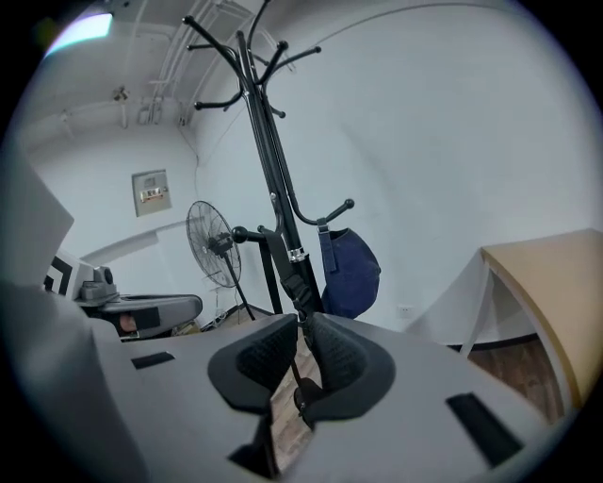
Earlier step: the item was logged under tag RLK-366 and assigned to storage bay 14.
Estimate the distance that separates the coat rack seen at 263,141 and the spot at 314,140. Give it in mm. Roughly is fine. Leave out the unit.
657

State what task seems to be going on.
Possibly hanging or retrieving an item at the coat stand.

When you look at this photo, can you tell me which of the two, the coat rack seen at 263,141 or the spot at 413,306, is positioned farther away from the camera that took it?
spot at 413,306

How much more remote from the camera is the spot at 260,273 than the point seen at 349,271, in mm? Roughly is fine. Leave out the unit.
1345

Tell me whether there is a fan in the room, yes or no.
Yes, there is a fan in the room.

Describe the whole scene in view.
A wide fisheye view shows a room with white walls and pipes along the ceiling. A black coat stand with a dark blue item hanging from it stands in the middle, with a round fan behind it to the left. A wood-topped piece of furniture is on the right, and black gripper jaws are at the bottom.

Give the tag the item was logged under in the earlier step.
The item was logged under tag RLK-366.

